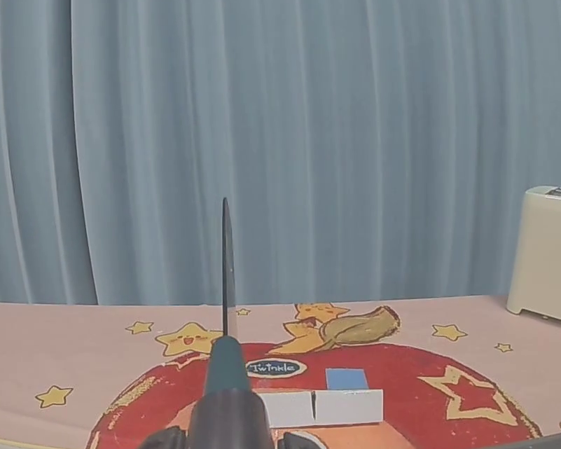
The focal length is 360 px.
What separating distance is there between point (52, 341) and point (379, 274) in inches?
32.95

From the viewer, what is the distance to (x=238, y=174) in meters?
0.964

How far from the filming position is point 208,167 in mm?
990

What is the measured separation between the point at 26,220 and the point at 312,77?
95.2cm

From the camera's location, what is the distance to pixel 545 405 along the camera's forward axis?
261 mm

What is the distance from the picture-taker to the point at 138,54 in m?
0.896

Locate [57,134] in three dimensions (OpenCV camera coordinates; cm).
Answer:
(-63.1, -26.8, 91.3)

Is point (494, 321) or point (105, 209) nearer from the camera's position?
point (494, 321)

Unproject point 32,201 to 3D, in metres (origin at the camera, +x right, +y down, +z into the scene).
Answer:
(-0.754, -0.082, 0.963)

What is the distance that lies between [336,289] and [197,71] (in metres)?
0.722

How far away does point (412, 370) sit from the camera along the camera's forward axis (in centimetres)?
33.6

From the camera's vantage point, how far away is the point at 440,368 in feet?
1.104

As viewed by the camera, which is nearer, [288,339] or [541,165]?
[288,339]

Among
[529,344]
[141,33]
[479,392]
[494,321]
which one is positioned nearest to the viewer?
[479,392]

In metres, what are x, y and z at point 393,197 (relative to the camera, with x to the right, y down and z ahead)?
(0.306, -0.075, 0.978)

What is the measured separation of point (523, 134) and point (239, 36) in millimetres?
827

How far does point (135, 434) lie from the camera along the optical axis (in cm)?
24.8

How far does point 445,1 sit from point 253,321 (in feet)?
3.111

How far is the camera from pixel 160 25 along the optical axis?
0.894 m

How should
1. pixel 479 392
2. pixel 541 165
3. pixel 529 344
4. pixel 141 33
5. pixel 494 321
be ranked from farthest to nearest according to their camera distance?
pixel 541 165
pixel 141 33
pixel 494 321
pixel 529 344
pixel 479 392

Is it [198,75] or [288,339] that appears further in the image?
[198,75]

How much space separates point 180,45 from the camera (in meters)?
0.934

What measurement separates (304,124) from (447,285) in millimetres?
618
